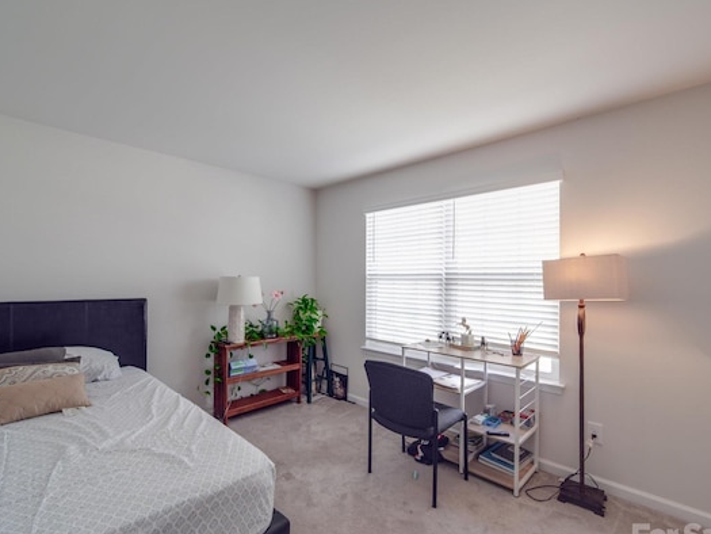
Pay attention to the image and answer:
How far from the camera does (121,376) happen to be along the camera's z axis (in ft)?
8.01

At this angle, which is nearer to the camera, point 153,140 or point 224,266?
point 153,140

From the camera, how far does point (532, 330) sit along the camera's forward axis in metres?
2.68

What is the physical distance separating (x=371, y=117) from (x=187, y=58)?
1196mm

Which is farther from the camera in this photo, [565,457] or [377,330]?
[377,330]

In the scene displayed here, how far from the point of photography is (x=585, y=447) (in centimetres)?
239

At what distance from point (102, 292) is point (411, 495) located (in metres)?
2.82

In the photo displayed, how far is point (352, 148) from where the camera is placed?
3044 mm

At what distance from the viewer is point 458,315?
10.3 feet

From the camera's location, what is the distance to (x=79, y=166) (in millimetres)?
2661

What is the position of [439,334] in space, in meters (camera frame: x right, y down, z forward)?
(0.76, 0.63, 3.20)

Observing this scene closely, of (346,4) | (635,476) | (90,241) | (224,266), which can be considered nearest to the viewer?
(346,4)

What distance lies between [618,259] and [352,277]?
2452 mm

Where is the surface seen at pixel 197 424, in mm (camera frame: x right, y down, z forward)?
(-818, 812, 1701)

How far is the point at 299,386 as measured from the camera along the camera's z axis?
3769 millimetres

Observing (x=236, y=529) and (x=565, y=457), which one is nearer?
(x=236, y=529)

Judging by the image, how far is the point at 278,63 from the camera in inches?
72.7

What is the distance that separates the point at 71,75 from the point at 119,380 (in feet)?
6.41

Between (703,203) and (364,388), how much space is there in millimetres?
3042

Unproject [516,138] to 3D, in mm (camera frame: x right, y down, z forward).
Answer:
(1251, -997, 2810)

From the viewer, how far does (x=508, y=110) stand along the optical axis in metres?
2.39

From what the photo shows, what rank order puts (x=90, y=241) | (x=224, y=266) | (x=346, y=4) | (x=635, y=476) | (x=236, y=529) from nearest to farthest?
(x=236, y=529)
(x=346, y=4)
(x=635, y=476)
(x=90, y=241)
(x=224, y=266)

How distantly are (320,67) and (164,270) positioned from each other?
228 cm
